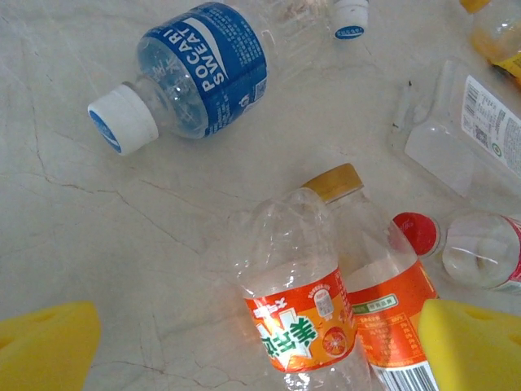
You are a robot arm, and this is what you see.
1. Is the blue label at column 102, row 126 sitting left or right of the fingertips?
left
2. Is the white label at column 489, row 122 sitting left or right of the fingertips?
right
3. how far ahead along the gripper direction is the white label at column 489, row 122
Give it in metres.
about 0.199 m
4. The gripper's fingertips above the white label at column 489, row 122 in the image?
no
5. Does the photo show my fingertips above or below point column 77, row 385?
above
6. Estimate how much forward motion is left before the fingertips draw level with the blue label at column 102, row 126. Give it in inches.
about 3.6 in
